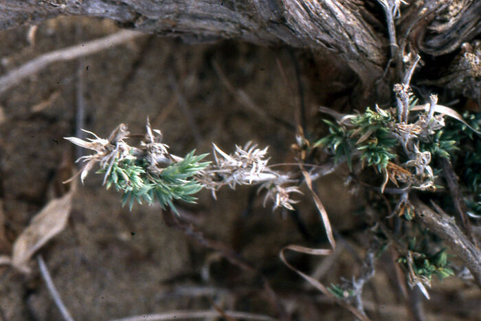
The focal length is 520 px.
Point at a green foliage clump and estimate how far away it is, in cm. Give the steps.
Position in the image: (156, 183)
Edges: (106, 182), (197, 181)
Size in the image = √((197 − 106)² + (182 − 181)²) = 91 px
True size ≈ 2.3 cm
Distance = focal length × true size ÷ size in the image = 520 × 2.3 ÷ 91 = 13.1 cm
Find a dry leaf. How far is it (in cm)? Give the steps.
Position in the image: (41, 230)
Edges: (13, 265), (73, 190)
Size in the image = √((73 − 13)² + (265 − 190)²) = 96 px
True size ≈ 3.2 cm
Distance = focal length × true size ÷ size in the image = 520 × 3.2 ÷ 96 = 17.3 cm
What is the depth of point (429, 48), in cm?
13.9
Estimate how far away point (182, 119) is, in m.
0.20
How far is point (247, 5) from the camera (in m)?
0.14
